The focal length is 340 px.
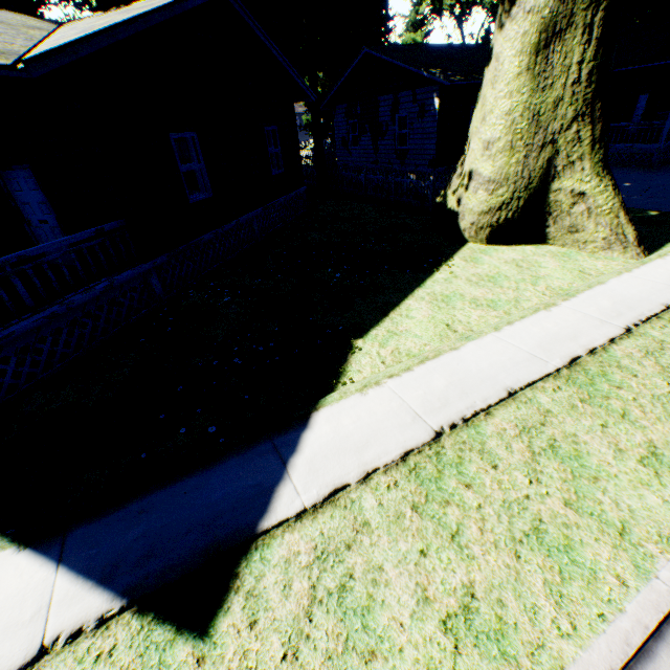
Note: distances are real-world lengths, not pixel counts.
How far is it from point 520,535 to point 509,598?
55cm

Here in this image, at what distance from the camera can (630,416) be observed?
397 centimetres

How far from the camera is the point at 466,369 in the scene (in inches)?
196

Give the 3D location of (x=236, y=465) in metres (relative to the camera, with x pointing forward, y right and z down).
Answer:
(3.91, -1.15, 1.52)

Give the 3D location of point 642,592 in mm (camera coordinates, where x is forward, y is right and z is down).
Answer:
(2562, 2350, 1966)

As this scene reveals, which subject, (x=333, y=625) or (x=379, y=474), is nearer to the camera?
(x=333, y=625)

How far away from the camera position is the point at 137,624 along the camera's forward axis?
269 centimetres

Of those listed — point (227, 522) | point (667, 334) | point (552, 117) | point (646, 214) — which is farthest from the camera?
point (646, 214)

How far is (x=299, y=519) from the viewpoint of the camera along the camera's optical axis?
10.8 feet

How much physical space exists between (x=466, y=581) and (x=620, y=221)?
910cm

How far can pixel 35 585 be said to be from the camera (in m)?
3.01

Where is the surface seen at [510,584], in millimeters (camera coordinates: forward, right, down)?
(2680, 1403, 1997)

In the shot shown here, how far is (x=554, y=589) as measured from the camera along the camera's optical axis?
2625 millimetres

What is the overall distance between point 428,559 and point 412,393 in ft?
6.95

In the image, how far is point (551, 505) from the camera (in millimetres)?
3180

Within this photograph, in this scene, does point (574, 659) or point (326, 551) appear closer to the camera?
point (574, 659)

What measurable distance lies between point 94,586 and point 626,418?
5779mm

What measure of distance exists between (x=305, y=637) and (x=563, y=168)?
1044 centimetres

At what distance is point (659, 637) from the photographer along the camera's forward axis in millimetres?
2430

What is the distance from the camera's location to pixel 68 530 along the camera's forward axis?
11.2 ft

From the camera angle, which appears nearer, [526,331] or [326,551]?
[326,551]

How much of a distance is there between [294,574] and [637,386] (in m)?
4.73

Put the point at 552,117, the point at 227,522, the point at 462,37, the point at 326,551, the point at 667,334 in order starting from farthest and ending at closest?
the point at 462,37 → the point at 552,117 → the point at 667,334 → the point at 227,522 → the point at 326,551
